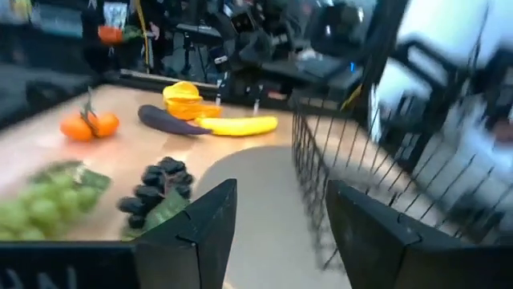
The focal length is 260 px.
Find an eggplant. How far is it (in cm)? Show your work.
Pixel: (155, 117)
Edge pixels: (138, 110), (194, 134)
Apparent size = √((194 − 138)² + (134 − 110)²) = 61 px
Physical size ≈ 12.4 cm
Distance = focal length × physical size ÷ apparent size = 260 × 12.4 ÷ 61 = 52.9 cm
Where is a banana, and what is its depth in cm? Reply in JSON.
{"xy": [243, 127], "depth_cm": 54.0}
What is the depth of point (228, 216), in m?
0.086
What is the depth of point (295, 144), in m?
0.517
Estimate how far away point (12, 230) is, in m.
0.217
